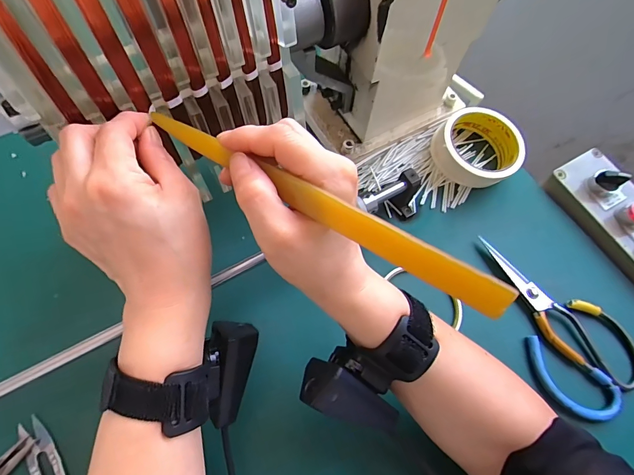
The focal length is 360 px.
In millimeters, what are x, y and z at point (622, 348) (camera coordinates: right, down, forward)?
(311, 113, 368)

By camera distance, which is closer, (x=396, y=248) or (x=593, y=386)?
(x=396, y=248)

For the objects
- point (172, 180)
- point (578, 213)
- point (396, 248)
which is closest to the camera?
point (396, 248)

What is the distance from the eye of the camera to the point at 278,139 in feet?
0.593

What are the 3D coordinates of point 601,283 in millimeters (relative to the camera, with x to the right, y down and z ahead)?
(315, 51, 401)

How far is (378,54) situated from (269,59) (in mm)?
98

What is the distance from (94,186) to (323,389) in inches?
6.79

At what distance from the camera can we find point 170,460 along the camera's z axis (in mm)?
204

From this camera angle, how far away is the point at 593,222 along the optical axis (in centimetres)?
41.3

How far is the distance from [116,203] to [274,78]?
0.147 m

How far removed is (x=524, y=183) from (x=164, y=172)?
0.400 m

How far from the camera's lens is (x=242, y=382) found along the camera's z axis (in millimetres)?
267

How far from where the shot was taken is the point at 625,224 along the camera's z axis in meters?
0.405

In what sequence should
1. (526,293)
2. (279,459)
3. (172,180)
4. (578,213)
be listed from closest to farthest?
(172,180)
(279,459)
(526,293)
(578,213)

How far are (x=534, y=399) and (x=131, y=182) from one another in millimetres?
306

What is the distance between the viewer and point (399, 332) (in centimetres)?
22.6

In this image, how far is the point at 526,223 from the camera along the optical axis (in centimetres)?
42.4

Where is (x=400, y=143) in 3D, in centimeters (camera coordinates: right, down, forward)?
(9.9, -11.2, 43.0)

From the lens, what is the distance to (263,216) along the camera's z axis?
18.0 centimetres

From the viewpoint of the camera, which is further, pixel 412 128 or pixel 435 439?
pixel 412 128

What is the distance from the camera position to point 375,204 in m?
0.348

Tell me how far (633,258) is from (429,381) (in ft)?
1.074

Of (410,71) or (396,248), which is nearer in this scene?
(396,248)
